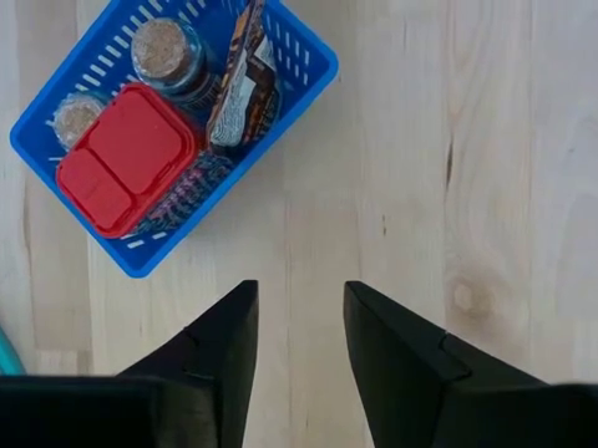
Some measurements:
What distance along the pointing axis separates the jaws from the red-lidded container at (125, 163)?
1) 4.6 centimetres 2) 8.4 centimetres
2
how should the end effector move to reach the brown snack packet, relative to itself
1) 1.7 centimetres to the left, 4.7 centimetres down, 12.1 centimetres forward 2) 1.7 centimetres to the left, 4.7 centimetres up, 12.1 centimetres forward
2
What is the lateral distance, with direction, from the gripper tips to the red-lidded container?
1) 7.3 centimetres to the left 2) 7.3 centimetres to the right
1
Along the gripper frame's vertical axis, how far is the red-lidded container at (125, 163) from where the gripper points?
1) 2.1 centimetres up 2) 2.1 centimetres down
1
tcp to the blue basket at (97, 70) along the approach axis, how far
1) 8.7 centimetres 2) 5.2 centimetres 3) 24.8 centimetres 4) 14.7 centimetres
4
